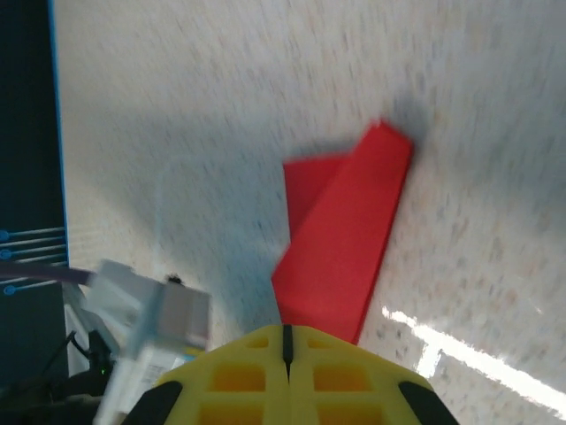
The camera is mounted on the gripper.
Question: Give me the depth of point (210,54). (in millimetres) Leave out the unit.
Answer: 241

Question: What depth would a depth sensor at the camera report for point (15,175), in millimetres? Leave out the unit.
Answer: 612

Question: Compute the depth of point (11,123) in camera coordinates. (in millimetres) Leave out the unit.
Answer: 590

